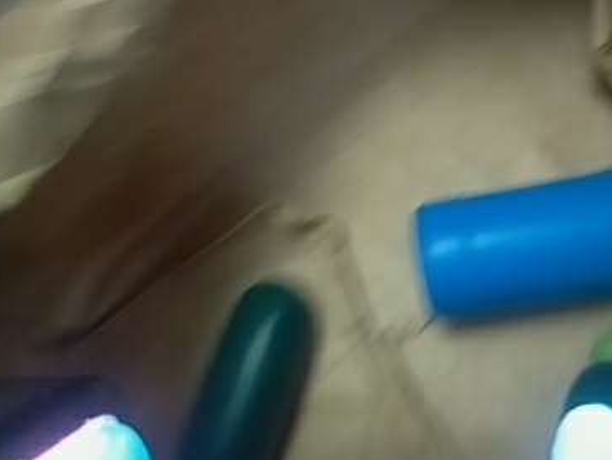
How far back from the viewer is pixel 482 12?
17.8 cm

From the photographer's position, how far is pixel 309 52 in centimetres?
17.8

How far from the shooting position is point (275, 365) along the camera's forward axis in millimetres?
155

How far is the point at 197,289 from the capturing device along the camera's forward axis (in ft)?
0.604

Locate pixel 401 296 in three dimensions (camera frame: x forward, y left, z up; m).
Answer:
(0.167, -0.029, -0.020)

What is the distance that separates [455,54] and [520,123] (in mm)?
32

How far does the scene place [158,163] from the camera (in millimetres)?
180

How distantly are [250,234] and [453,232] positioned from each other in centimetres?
7.0

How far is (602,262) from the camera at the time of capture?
13.3 centimetres

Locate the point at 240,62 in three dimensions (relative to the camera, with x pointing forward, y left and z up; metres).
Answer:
(0.173, 0.021, 0.052)

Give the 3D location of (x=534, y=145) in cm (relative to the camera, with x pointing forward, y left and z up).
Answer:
(16.8, -7.1, 2.6)

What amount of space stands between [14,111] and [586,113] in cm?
15.4

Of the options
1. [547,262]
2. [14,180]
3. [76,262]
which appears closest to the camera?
[14,180]

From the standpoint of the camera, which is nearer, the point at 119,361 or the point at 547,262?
the point at 547,262

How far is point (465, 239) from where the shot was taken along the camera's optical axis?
0.141 metres

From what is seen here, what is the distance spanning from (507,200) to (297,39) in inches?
3.27

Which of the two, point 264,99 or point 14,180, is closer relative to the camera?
point 14,180

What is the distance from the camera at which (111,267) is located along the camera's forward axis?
0.185 meters

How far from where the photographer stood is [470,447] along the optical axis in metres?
0.151

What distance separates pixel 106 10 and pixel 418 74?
10.9 centimetres

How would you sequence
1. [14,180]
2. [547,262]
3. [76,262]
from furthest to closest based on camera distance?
[76,262]
[547,262]
[14,180]

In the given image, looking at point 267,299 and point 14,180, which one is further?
point 267,299

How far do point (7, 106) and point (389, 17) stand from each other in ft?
0.408
